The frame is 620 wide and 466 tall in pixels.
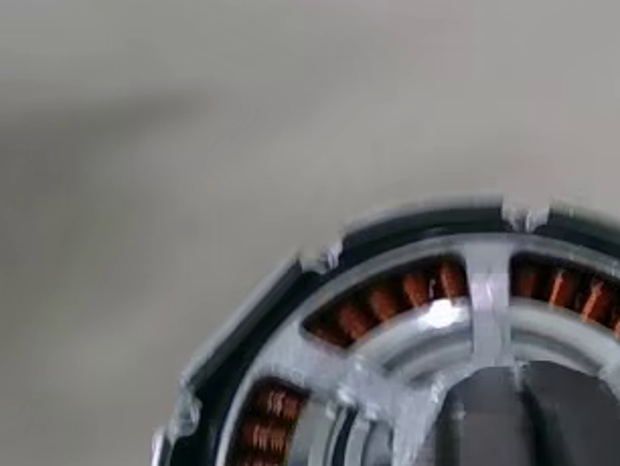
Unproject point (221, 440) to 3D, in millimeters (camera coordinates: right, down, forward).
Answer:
(-12, 27, 106)

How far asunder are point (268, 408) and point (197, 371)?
11 millimetres

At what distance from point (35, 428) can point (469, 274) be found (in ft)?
0.277

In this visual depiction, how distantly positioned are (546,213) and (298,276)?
1.46 inches

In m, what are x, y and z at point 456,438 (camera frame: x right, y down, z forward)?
(0.016, 0.022, 0.083)

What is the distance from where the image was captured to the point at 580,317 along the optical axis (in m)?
0.108

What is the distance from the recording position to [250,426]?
10.7cm

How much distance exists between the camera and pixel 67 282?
0.553 feet

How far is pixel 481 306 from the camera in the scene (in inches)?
4.23

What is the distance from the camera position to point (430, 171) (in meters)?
0.176

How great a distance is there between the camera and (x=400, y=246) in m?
0.114

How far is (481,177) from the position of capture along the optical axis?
173mm

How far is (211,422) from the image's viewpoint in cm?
10.8

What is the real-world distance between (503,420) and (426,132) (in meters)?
0.109

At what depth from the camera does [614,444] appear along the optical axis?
7.1 cm

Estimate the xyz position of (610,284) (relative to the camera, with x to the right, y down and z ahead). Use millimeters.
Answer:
(43, 7, 109)

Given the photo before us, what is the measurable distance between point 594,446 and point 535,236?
0.151 feet
